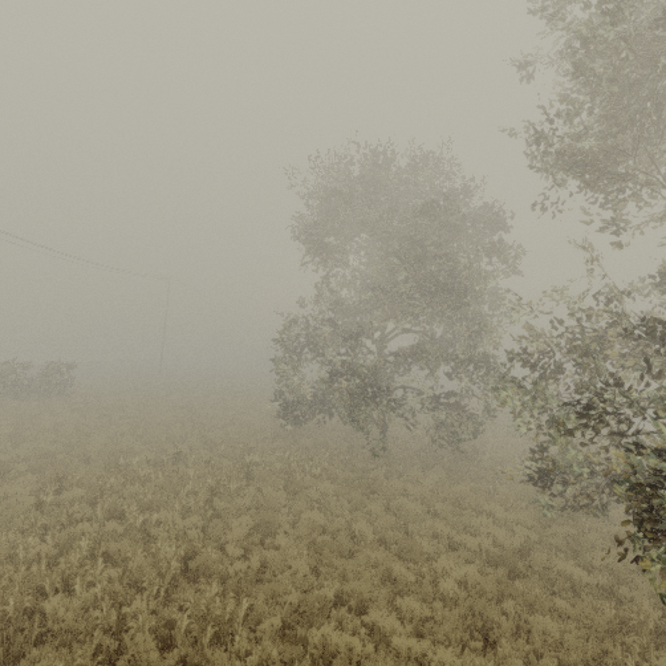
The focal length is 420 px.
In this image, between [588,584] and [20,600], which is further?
[588,584]

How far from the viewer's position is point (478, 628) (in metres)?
8.15

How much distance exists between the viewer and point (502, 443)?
949 inches

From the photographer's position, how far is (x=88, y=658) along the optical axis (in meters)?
5.72

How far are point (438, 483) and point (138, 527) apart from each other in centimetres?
952

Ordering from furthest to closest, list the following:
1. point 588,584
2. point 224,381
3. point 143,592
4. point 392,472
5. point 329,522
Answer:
point 224,381
point 392,472
point 329,522
point 588,584
point 143,592

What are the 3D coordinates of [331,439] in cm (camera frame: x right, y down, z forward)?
(-19, 543, 2225)

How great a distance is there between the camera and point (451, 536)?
37.9 feet

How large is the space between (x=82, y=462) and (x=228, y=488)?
6.54 metres

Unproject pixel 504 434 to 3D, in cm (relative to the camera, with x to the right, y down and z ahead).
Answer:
(979, 576, 2548)

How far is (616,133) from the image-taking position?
32.6 ft

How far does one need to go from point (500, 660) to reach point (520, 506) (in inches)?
310

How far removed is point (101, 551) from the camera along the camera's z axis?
8.99 m

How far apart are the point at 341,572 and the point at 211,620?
306 cm

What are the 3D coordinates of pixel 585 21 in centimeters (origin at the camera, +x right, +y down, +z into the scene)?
(483, -599, 810)

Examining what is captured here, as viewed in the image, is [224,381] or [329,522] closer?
[329,522]

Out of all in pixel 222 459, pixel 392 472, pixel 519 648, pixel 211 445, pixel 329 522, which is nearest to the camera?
pixel 519 648

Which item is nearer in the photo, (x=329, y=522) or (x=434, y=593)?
(x=434, y=593)

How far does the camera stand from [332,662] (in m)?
7.23

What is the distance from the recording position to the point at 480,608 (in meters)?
8.17

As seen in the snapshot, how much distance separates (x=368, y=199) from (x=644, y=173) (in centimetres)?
1102

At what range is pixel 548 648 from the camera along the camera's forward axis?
7718 millimetres
